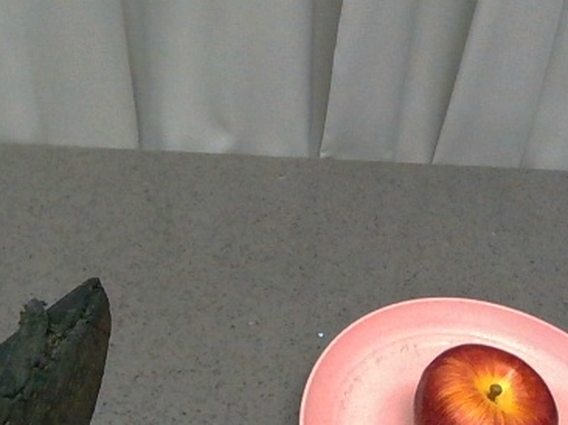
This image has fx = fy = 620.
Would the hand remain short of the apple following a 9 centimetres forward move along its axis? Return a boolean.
true

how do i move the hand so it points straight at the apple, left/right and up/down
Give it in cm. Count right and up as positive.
+8.8, -20.7

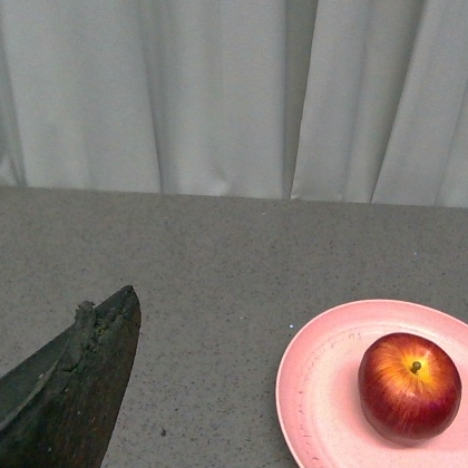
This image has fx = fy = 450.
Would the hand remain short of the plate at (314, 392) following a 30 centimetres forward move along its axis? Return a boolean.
false

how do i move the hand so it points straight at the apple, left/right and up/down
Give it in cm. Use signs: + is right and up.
+8.8, -20.7

